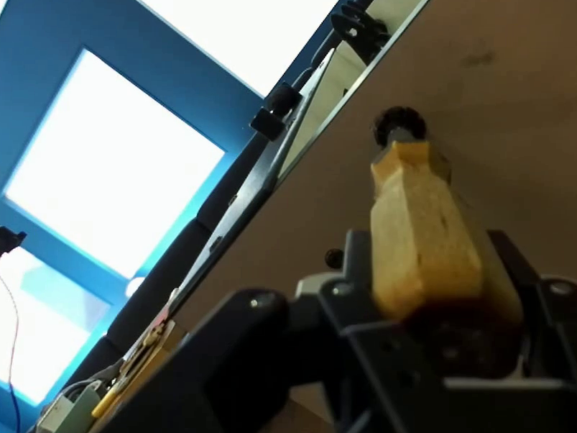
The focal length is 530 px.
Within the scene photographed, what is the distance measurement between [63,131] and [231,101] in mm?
1237

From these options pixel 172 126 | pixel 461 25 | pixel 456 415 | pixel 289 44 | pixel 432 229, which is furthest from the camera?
pixel 172 126

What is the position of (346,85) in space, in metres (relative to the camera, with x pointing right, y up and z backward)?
(0.084, 0.188, -0.752)

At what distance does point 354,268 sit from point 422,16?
17.8cm

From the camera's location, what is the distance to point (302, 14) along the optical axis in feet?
10.971

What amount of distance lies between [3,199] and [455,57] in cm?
443.1

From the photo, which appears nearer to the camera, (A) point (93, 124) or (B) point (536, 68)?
(B) point (536, 68)

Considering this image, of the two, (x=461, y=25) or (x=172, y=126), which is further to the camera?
(x=172, y=126)

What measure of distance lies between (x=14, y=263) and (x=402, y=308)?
4.857 meters

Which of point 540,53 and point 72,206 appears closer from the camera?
point 540,53

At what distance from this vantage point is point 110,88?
370.0 cm

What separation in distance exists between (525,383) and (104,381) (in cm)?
169.9

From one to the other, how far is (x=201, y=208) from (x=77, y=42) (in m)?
1.455

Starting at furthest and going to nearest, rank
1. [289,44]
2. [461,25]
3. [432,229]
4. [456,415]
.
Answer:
[289,44], [461,25], [432,229], [456,415]

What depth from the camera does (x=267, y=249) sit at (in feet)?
1.083

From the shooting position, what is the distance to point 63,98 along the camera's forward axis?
375.5cm

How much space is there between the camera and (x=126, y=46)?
3521mm

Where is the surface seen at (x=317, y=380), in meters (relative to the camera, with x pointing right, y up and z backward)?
(0.007, -0.038, -0.124)

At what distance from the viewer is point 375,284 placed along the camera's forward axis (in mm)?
128

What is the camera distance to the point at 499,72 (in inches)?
10.57

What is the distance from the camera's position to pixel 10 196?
162.27 inches

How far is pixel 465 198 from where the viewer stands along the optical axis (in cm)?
30.0

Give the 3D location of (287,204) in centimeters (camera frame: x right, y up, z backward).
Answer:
(0.0, 0.7, -31.6)
